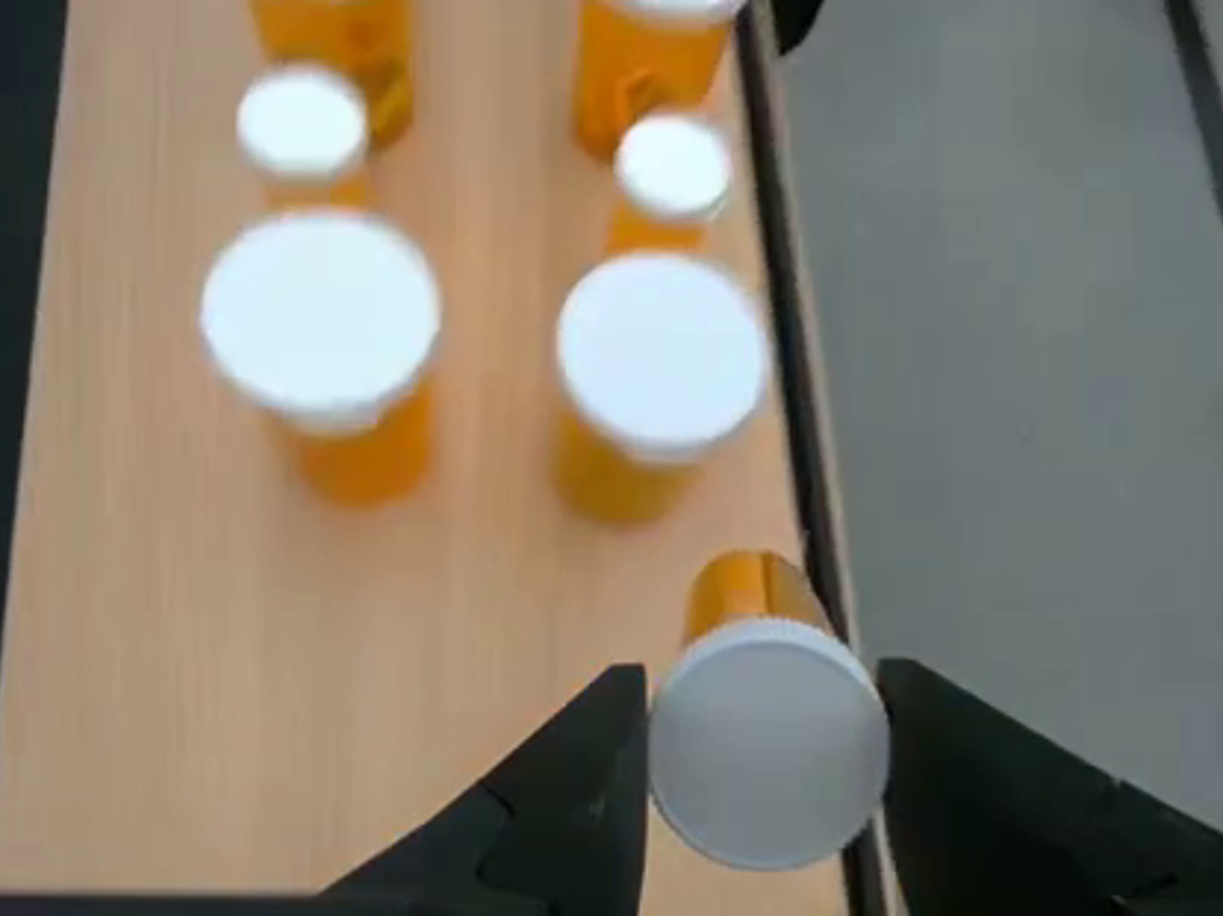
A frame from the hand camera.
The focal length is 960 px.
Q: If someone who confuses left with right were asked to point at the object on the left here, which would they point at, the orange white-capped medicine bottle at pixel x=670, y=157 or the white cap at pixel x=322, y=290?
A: The orange white-capped medicine bottle
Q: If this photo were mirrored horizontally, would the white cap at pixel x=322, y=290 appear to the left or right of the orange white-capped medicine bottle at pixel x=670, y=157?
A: Right
